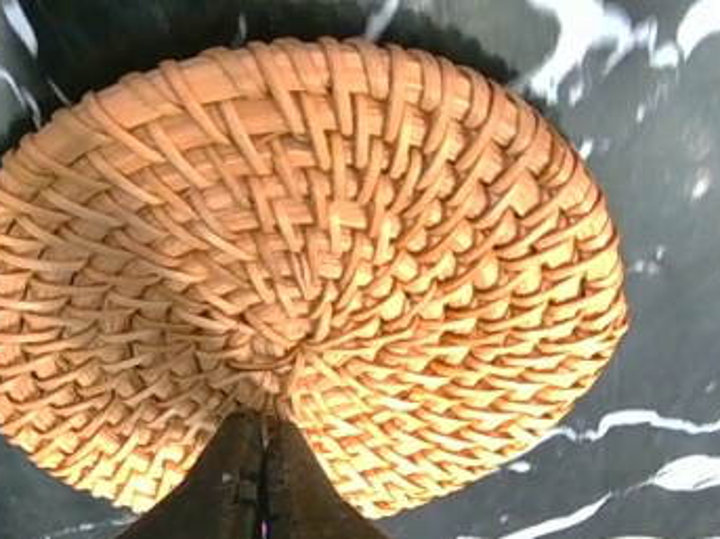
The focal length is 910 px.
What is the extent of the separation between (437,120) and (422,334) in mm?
37

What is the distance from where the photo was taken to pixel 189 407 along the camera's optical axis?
142 millimetres

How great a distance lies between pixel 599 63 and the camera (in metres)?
0.117

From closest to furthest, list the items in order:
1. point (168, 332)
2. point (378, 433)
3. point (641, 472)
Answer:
point (168, 332)
point (378, 433)
point (641, 472)

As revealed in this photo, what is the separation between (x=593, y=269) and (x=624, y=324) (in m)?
0.014

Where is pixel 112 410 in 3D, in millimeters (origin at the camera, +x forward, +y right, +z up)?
(139, -39, -22)

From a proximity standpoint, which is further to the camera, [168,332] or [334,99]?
[168,332]

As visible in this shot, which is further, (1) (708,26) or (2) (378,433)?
(2) (378,433)

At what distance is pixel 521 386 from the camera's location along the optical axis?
14.7 cm

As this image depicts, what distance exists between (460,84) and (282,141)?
0.022 m

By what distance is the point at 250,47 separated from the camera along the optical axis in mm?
106

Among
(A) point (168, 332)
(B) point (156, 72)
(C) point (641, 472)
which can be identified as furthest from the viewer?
(C) point (641, 472)

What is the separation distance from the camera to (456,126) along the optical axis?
0.372 feet

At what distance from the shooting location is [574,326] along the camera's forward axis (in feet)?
0.454

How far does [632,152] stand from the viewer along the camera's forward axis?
128mm

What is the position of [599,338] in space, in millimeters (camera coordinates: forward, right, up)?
(141, 36, -11)

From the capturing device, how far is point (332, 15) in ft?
0.350

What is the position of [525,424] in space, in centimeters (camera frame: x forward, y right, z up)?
(15.3, 2.7, -2.6)

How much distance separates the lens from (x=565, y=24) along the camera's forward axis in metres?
0.113

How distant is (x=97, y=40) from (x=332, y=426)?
0.243 feet

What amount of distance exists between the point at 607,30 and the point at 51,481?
0.381ft

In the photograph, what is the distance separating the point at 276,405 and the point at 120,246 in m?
0.039

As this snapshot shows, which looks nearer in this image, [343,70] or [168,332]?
[343,70]
